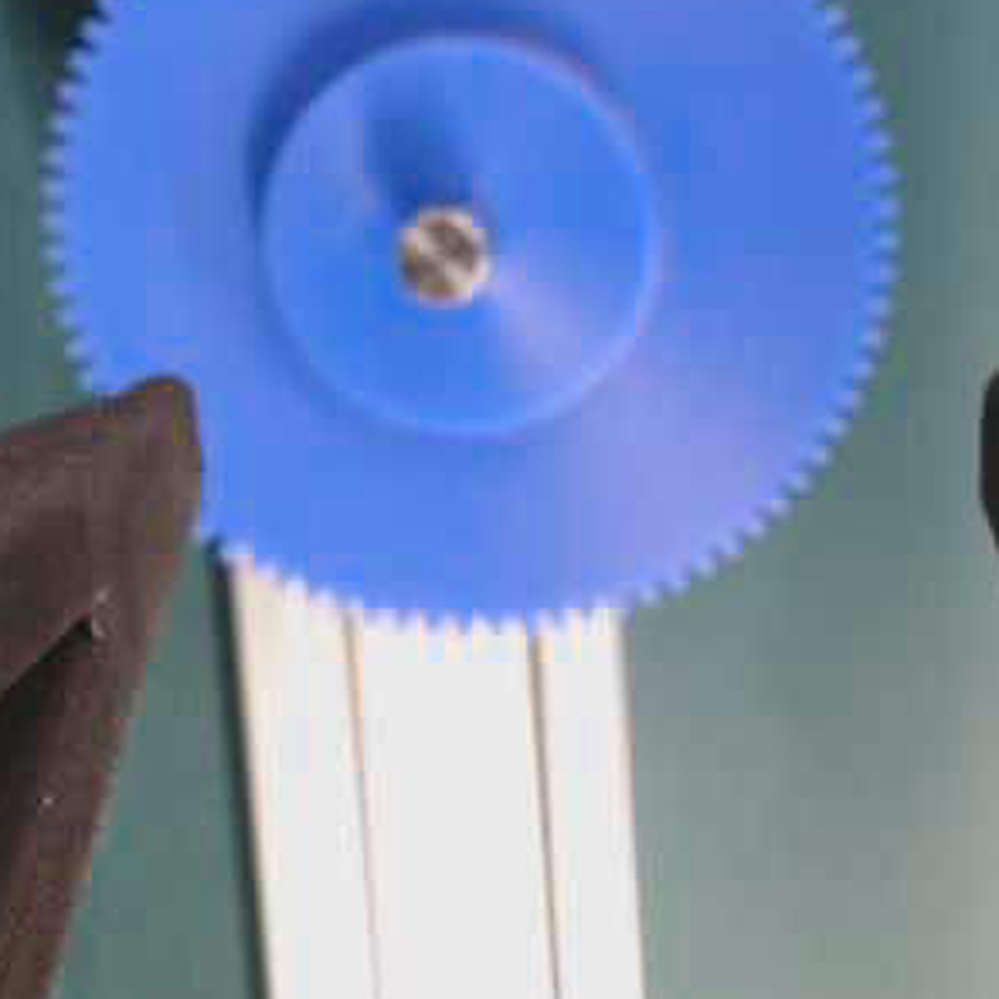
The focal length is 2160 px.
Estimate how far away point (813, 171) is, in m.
0.310
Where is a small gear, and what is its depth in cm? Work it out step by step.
Pixel: (467, 158)
Edges: (49, 214), (891, 214)
Apparent size = 891 - 49 = 842 px
Actual size: about 12.3 cm
Depth = focal length * actual size / apparent size = 2160 * 12.3 / 842 = 31.6 cm
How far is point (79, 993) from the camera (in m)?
0.393
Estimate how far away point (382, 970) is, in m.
0.386
